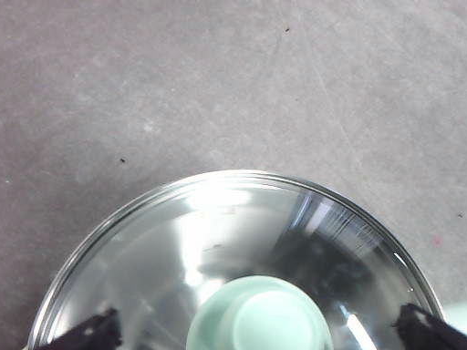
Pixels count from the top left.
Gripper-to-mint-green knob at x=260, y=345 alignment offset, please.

left 0.1 cm, down 0.5 cm

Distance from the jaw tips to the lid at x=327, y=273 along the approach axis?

6.2 cm

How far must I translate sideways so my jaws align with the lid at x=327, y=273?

right 2.9 cm

